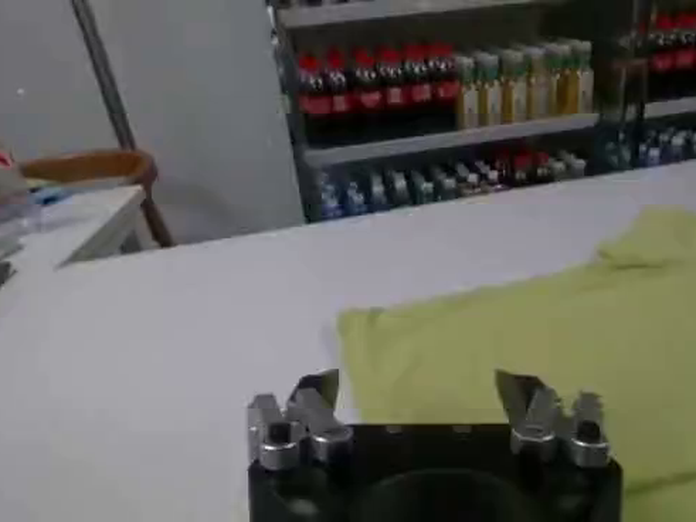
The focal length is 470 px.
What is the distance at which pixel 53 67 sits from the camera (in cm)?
171.2

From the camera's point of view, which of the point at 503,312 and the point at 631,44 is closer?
the point at 503,312

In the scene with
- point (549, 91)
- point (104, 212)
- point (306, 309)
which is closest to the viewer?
point (306, 309)

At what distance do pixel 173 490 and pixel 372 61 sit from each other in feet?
4.08

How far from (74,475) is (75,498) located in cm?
2.1

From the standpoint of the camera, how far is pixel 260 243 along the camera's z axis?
624 mm

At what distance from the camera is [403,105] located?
132.4 centimetres

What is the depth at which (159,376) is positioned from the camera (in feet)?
1.31

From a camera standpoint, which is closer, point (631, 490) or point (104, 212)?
point (631, 490)

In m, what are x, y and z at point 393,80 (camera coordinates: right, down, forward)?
(0.128, -0.500, 1.292)

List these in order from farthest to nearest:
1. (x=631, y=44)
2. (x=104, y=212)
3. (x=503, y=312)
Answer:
(x=631, y=44) → (x=104, y=212) → (x=503, y=312)

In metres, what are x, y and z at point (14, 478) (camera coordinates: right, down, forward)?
(-0.216, 0.142, 0.323)

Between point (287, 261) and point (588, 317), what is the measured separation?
0.34 metres

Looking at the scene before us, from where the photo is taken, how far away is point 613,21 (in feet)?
4.07

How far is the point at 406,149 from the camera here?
4.418 ft

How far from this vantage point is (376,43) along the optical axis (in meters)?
1.55

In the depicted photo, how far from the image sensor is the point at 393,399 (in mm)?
330

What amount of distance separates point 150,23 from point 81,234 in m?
1.23

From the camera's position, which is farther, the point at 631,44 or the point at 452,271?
the point at 631,44

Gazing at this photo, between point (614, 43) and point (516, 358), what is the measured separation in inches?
50.83

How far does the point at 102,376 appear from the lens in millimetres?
411

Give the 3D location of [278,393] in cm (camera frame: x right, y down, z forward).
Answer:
(-5.1, 10.0, 35.6)

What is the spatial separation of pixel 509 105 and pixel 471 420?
125.3cm
